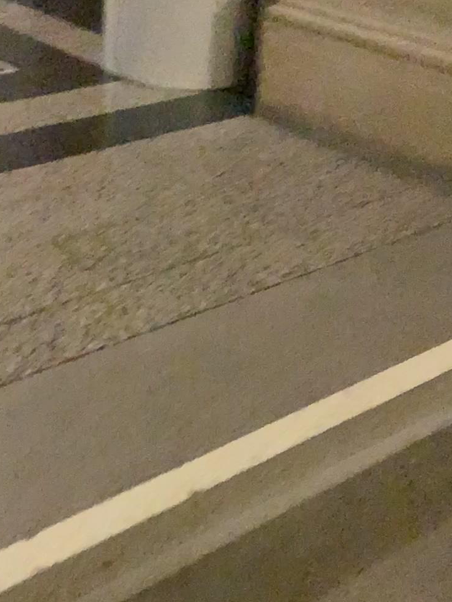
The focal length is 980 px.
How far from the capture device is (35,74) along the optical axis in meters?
2.69

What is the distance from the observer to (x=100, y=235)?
180 centimetres

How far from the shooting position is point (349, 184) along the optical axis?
6.87 feet

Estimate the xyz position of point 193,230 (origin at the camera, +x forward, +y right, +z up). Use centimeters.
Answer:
(185, -6, 13)

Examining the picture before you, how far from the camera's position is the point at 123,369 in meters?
1.42

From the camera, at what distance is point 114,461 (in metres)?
1.22

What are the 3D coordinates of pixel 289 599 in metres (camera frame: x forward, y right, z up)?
(1.26, 0.08, -0.38)

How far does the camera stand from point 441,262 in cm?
180

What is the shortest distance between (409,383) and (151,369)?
375 mm

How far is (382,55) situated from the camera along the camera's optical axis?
2.12 metres

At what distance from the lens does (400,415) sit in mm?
1451

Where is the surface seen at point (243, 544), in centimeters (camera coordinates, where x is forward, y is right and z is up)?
(134, 2, -34)

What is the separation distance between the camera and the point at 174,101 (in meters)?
2.56
